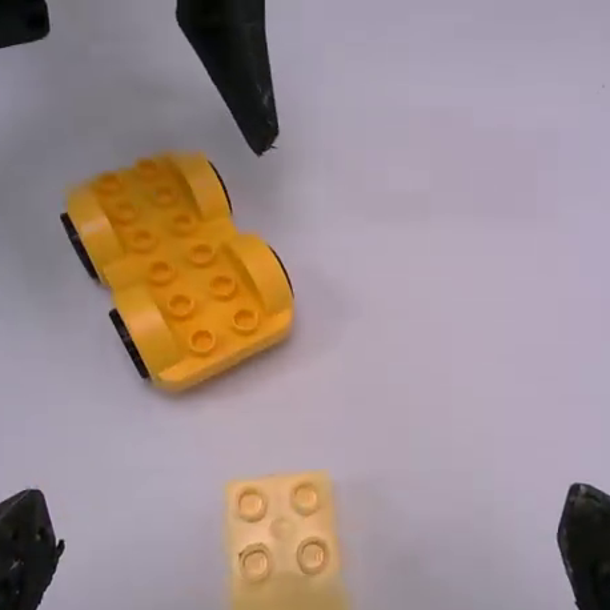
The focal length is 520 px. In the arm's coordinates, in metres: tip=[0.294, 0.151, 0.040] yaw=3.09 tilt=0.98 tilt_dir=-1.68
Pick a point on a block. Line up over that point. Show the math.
Block: at (280, 516)
Going straight down, the gripper lands at: (289, 556)
Offset right in the image: about -0.004 m
Offset up in the image: about 0.011 m
Image right, in the arm's axes = (cos(yaw), sin(yaw)) = (cos(3.09), sin(3.09)) = (-0.999, 0.052)
Image up, in the arm's axes = (-sin(yaw), cos(yaw)) = (-0.052, -0.999)
Move = offset right * image right + offset up * image up = -0.004 * (-0.999, 0.052) + 0.011 * (-0.052, -0.999) = (0.003, -0.011) m
New position = tip + move = (0.294, 0.151) + (0.003, -0.011) = (0.297, 0.140) m
Length of the move = sqrt(0.003^2 + (-0.011)^2) = 0.011 m
Lined up before the move (within 0.02 m)? 0.011 < 0.02, so yes
